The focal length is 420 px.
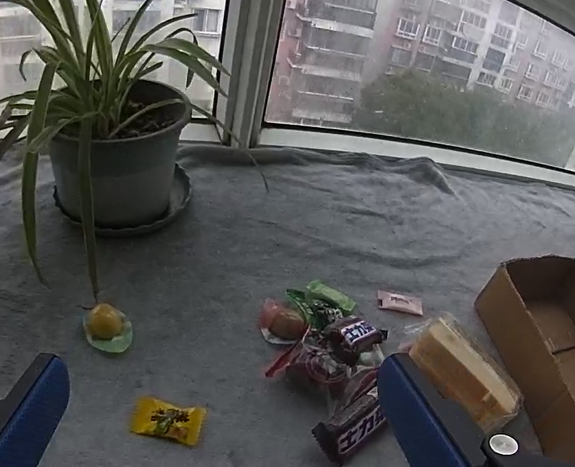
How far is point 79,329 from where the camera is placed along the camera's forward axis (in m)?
0.31

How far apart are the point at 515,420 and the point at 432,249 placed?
230 millimetres

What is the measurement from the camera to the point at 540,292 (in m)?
0.46

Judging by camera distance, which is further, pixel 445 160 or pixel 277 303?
pixel 445 160

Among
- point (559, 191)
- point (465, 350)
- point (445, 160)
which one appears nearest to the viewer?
point (465, 350)

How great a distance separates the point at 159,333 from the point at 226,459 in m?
0.12

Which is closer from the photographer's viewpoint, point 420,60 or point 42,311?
point 42,311

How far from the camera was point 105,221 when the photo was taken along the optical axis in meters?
0.38

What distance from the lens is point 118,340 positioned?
0.31 m

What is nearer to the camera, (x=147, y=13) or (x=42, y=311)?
(x=42, y=311)

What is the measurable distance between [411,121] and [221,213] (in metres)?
0.38

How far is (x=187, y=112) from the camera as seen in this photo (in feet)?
1.25

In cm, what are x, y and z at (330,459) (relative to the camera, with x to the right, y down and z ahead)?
(3.6, 16.2, 27.5)

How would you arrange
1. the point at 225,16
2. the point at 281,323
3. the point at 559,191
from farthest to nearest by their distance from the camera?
the point at 559,191 → the point at 225,16 → the point at 281,323

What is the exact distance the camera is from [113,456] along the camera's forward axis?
0.784 ft

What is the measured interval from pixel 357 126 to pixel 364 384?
43.9 cm

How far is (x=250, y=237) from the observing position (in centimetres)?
44.3

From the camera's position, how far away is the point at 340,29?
0.53 metres

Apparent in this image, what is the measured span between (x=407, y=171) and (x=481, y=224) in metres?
0.14

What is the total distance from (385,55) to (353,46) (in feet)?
0.17

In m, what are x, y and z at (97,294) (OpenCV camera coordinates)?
(-0.150, 0.049, 0.308)

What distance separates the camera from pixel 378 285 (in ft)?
1.41

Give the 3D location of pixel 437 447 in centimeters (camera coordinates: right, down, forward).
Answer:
(3.4, 4.5, 7.9)
